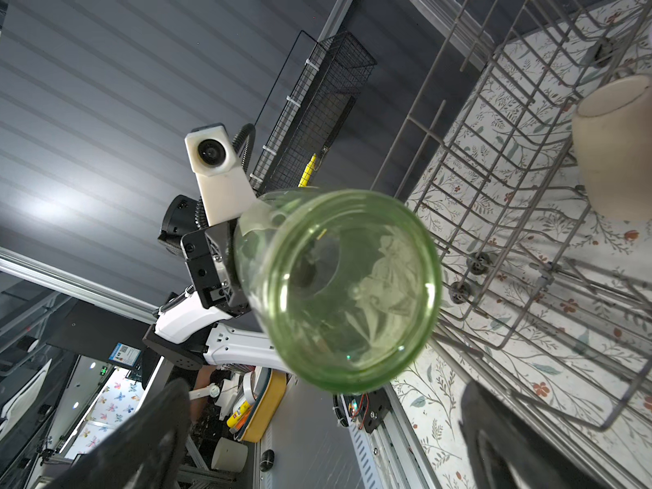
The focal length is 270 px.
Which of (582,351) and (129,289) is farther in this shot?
(129,289)

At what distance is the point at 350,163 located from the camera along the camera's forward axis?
2.499ft

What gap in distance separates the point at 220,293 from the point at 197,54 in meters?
0.604

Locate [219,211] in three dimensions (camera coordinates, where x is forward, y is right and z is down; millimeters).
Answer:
(240, -93, -27)

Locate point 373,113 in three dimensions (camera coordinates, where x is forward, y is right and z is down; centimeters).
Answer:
(73.2, 12.8, -33.2)

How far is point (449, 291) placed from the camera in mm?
452

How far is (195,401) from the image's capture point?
1.941m

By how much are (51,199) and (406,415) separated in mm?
888

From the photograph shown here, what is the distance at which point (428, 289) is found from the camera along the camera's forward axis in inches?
3.37

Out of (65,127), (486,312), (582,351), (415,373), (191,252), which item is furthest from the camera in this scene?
(65,127)

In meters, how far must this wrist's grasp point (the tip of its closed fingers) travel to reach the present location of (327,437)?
0.635

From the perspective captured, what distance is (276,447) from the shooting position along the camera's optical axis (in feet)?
2.645

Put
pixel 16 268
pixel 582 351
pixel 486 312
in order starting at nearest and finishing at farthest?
pixel 582 351 → pixel 486 312 → pixel 16 268

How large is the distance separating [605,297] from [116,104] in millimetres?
908

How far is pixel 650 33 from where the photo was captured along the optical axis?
0.365m

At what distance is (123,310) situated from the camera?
739 mm

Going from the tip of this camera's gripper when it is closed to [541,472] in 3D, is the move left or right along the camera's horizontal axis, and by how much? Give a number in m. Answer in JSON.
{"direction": "right", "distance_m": 0.051}

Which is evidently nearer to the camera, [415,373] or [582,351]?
[582,351]

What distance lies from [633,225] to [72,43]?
98.5 cm

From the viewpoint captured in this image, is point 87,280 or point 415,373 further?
point 87,280

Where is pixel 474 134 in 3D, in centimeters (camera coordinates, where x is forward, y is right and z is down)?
(60.7, 33.1, -23.1)

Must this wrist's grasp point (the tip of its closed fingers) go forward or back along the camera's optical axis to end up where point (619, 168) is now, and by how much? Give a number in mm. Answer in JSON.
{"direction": "forward", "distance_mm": 140}

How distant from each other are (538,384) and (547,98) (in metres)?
0.411

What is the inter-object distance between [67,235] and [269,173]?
51.9 centimetres

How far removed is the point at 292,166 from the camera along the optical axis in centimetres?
71.3

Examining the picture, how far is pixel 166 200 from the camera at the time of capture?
0.696 m

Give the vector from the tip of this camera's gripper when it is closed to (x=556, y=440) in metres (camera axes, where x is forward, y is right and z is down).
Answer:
(0.179, 0.229, 0.132)
